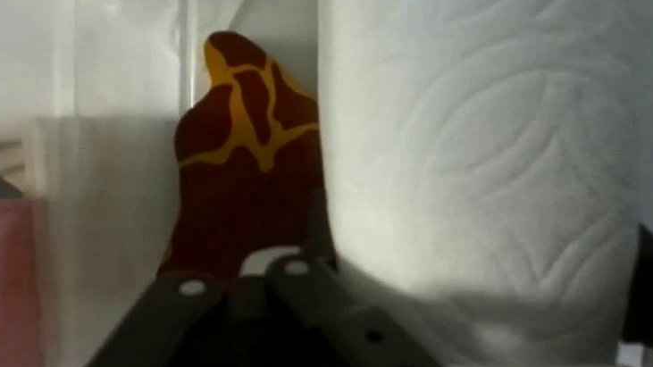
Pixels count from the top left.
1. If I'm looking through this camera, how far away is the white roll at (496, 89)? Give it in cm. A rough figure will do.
The white roll at (496, 89) sits about 11cm away.
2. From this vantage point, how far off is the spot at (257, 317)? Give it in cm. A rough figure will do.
Depth: 12cm.
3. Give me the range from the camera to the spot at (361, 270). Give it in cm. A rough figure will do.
Looks like 13cm.
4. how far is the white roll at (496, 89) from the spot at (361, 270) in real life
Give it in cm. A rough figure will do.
That's roughly 4cm.
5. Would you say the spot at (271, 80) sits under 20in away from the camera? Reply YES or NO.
YES.
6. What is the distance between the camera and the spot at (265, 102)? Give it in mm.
Roughly 186mm.
